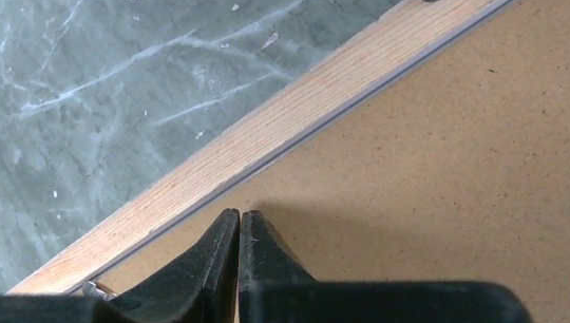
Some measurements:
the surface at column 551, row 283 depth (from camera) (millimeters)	124
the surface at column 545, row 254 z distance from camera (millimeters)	124
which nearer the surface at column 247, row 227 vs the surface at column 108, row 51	surface at column 247, row 227
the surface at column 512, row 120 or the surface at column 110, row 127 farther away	surface at column 110, row 127
